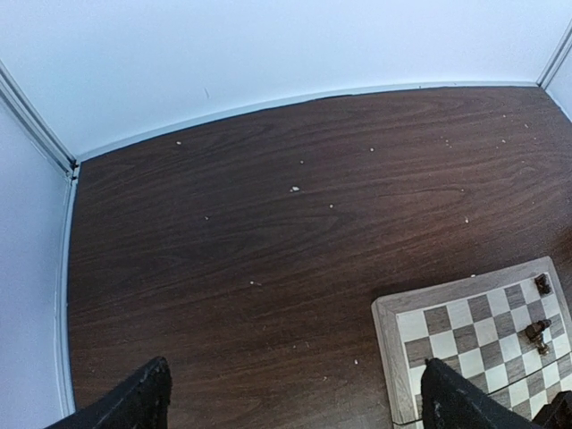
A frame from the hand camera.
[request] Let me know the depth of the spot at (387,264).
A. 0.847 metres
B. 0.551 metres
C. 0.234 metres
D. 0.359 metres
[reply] D.
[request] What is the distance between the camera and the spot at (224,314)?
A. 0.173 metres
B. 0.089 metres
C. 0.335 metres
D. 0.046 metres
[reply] C.
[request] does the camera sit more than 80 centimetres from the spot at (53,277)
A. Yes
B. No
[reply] B.
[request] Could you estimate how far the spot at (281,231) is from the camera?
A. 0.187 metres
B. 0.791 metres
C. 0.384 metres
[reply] C.
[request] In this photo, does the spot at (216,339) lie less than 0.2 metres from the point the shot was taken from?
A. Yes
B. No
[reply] B.
